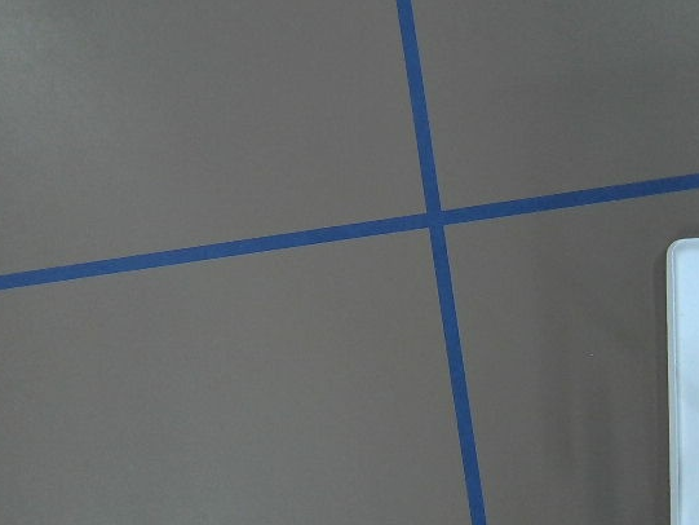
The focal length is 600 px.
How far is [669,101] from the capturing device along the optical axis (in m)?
0.403

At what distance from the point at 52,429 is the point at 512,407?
1.051 ft

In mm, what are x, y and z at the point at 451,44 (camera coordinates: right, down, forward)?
(69, -148, 410)

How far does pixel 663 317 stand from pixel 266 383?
0.273 metres

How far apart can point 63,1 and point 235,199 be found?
185 millimetres

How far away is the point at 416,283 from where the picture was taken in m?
0.411

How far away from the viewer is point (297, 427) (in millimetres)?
414

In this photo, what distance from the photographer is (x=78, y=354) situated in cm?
42.2

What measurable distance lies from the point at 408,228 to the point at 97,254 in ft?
0.713

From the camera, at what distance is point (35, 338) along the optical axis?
42.3 cm

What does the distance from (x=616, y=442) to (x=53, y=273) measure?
0.405m

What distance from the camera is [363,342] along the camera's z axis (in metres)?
0.412

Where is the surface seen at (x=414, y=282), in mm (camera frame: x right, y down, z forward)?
(44, 14, 411)

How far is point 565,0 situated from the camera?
40.7 centimetres

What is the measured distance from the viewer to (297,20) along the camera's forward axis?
416 mm

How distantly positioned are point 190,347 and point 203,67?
19.4cm

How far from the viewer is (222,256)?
0.417 meters

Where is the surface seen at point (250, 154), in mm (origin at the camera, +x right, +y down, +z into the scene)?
(-69, -74, 417)
